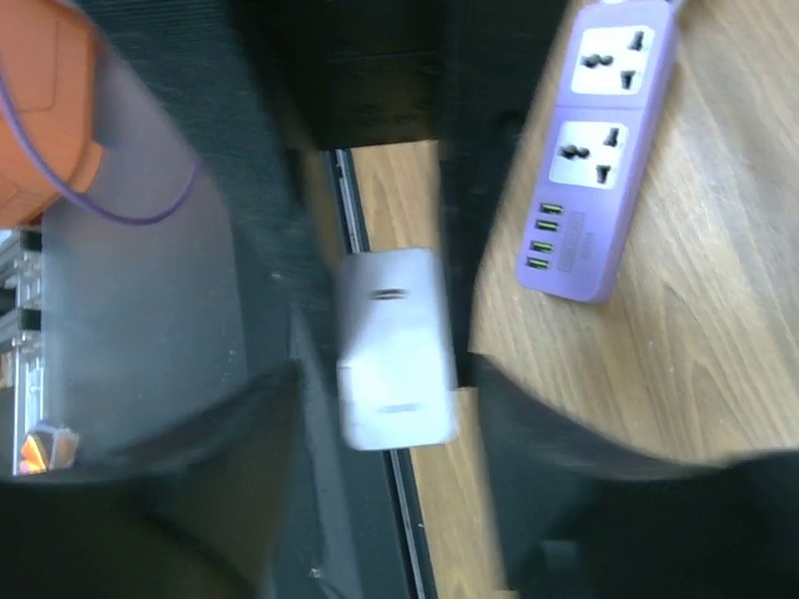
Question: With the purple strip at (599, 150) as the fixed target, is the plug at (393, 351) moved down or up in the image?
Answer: up

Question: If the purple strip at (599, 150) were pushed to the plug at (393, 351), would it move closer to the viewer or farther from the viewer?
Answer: closer

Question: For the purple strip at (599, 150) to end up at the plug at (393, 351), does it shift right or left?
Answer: left

